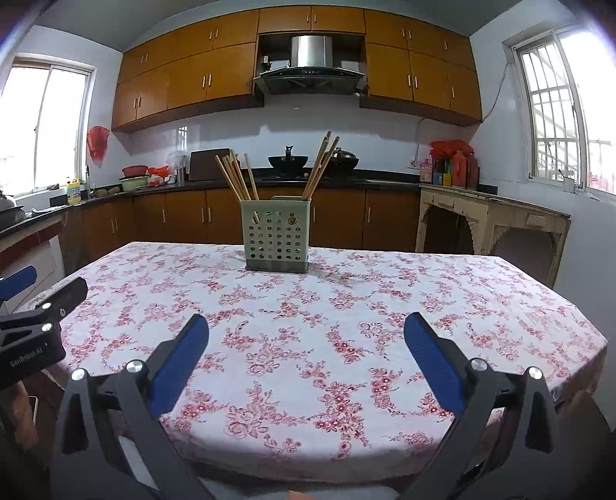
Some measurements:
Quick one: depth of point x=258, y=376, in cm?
The distance from the camera to point x=258, y=376 is 21.9 cm.

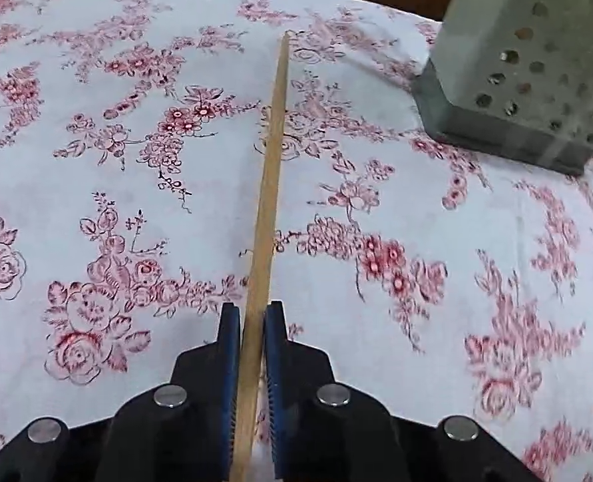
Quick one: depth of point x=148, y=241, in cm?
The distance from the camera to point x=148, y=241 is 14.1 cm.

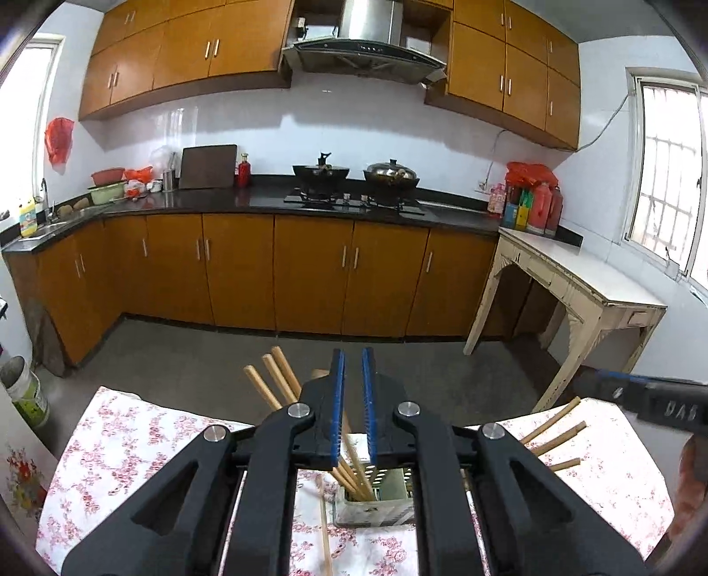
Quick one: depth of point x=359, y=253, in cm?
The distance from the camera to point x=359, y=253 is 135.6 cm.

